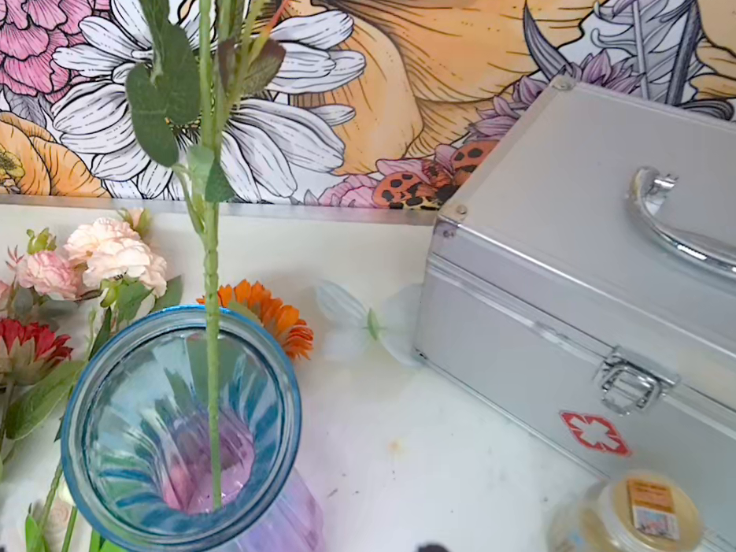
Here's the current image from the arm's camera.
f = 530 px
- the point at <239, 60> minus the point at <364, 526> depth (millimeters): -213
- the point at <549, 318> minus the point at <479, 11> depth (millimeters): -86
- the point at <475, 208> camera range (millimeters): 353
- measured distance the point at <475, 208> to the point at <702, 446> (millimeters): 166
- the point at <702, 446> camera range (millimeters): 354
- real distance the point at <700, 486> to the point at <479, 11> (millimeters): 323
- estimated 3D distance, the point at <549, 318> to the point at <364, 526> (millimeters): 182
